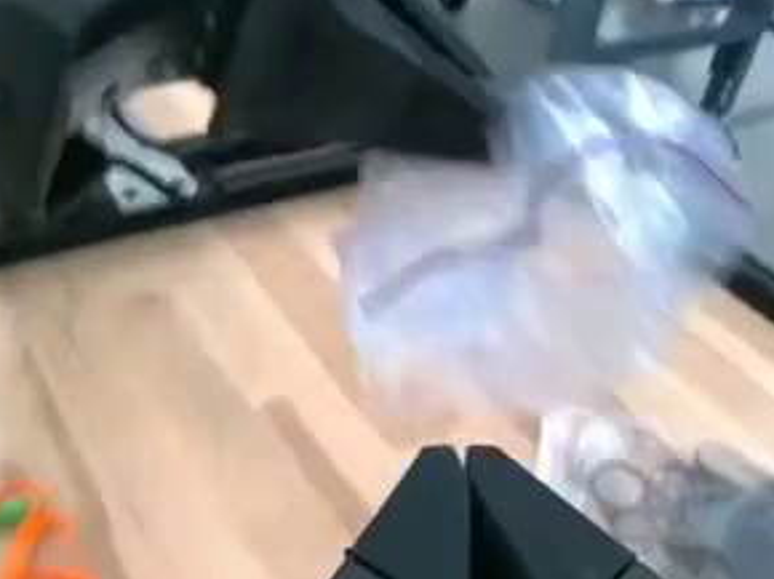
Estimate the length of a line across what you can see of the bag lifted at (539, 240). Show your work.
Actual span ≈ 6.3 cm
Endpoints: (492, 154), (617, 383)
Span in pixels = √((617 − 492)² + (383 − 154)²) = 261 px
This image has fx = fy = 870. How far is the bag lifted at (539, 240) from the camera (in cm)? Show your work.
Depth = focal length × actual span ÷ span in pixels = 870 × 6.3 ÷ 261 = 21.0 cm
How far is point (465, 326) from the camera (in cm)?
21.8
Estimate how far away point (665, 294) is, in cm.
19.5
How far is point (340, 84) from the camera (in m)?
0.21
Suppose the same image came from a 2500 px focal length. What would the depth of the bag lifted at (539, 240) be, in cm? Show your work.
Depth = focal length × actual span ÷ span in pixels = 2500 × 6.3 ÷ 261 = 60.3 cm
